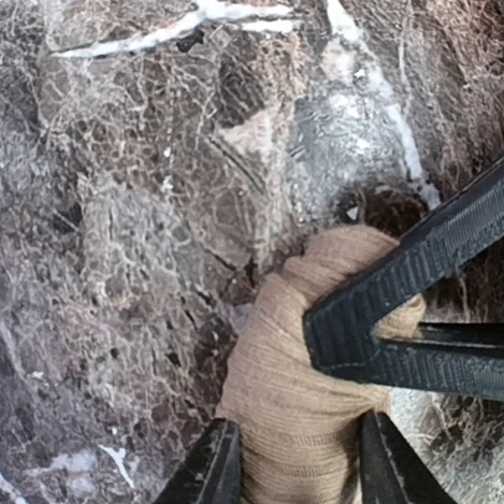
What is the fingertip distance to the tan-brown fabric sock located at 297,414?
That's about 6 mm.
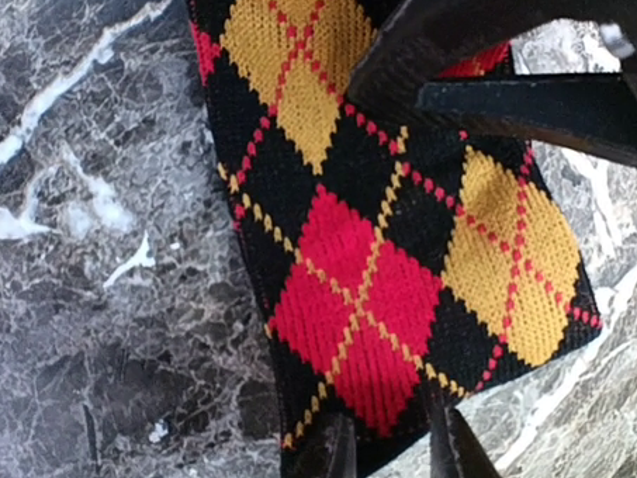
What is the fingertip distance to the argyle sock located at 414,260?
That's about 41 mm.
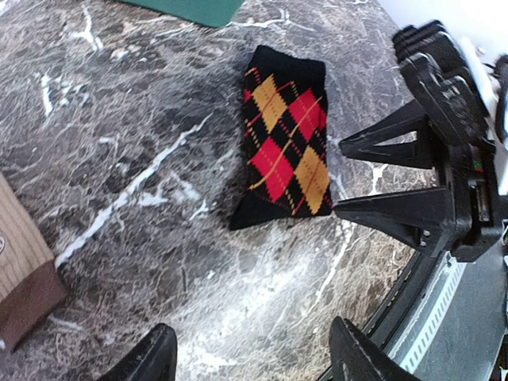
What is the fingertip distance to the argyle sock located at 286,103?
That's about 204 mm.
